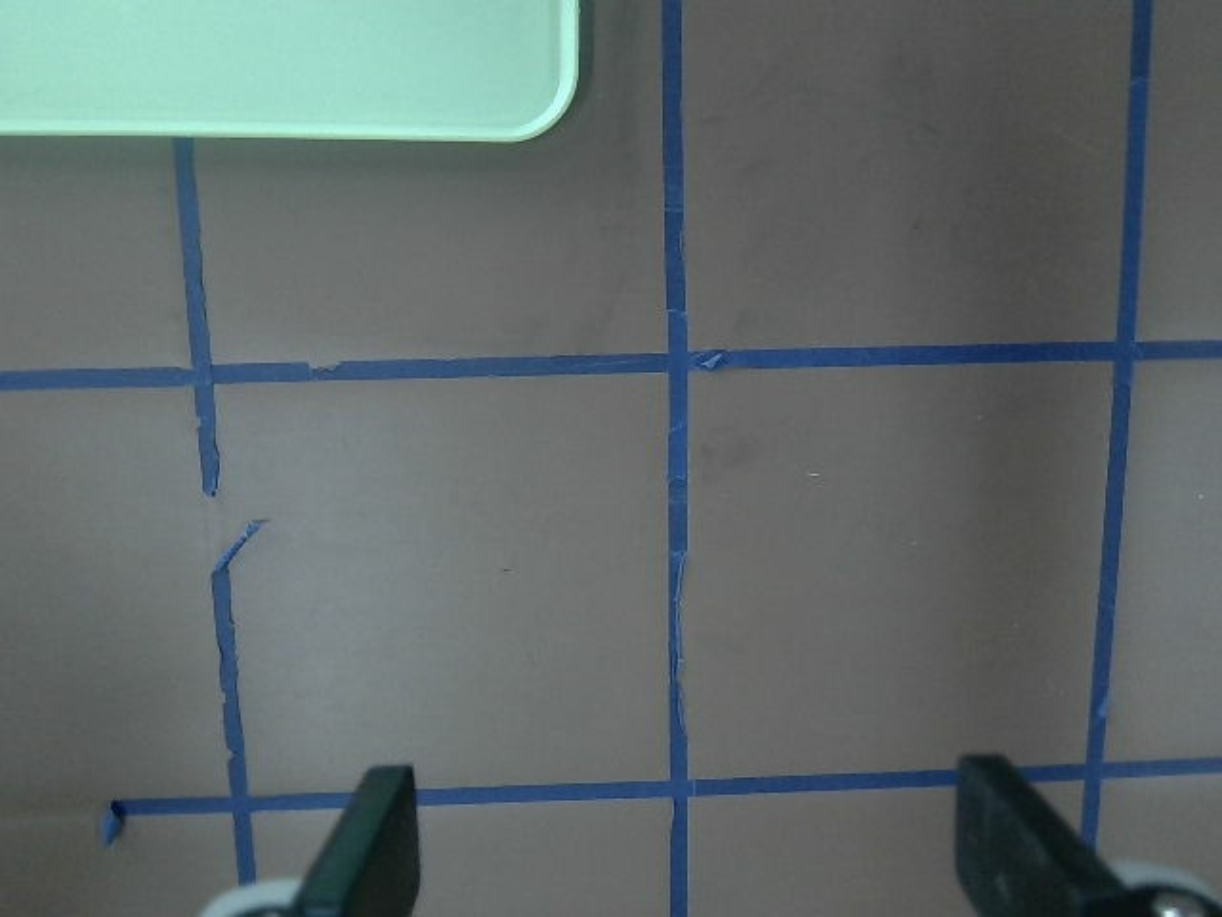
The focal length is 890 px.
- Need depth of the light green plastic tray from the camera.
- 429 mm
